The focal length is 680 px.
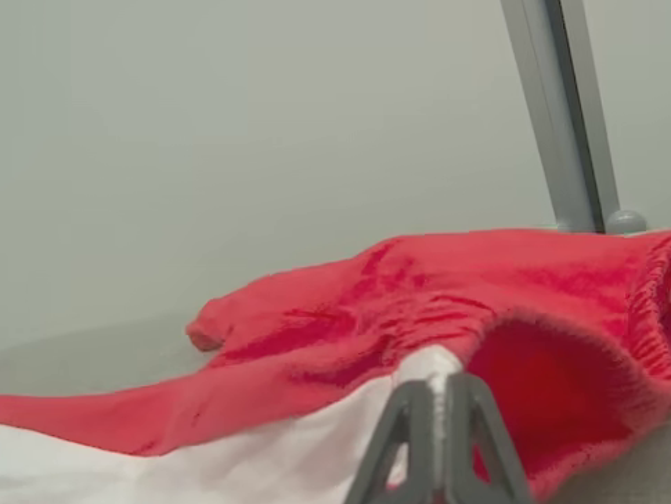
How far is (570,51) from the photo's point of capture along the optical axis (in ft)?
2.046

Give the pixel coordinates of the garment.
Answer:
(204, 474)

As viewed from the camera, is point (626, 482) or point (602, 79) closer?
point (626, 482)

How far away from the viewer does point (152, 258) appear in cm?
93.9

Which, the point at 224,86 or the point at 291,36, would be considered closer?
the point at 291,36

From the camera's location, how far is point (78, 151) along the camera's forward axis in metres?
0.897

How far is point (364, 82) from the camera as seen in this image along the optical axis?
708mm

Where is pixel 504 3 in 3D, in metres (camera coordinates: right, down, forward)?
(0.151, -0.220, 0.621)

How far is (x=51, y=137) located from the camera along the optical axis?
2.967 ft

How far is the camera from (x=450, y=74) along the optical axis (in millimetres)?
668

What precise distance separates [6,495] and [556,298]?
0.194m

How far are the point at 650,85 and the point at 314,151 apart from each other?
0.349 meters

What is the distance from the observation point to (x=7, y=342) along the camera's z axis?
1148mm

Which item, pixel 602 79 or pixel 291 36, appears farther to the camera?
pixel 291 36

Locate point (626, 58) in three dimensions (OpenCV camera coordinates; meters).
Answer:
(0.255, -0.171, 0.595)

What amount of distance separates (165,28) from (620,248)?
63.1 centimetres

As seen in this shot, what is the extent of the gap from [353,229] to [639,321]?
584mm

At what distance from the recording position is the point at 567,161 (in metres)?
0.666
